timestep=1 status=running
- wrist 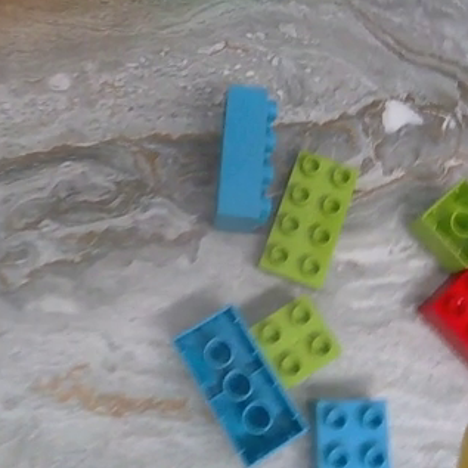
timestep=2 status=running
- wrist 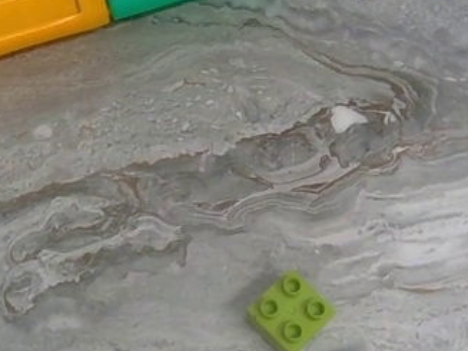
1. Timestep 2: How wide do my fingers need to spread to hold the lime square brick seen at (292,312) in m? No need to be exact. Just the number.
0.03
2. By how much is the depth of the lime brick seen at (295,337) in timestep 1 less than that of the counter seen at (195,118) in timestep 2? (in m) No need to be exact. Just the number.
0.08
